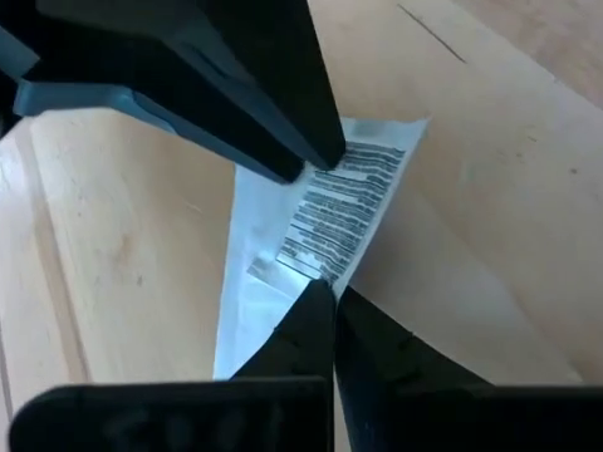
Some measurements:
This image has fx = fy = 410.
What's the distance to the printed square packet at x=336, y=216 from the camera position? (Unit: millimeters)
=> roughly 117 mm
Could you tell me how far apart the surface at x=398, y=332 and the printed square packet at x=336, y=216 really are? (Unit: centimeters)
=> roughly 4.8 cm
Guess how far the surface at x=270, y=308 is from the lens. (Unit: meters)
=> roughly 0.122 m
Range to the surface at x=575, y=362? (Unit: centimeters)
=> roughly 8.8 cm
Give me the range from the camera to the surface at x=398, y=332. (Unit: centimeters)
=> roughly 7.6 cm
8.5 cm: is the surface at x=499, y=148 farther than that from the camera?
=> yes
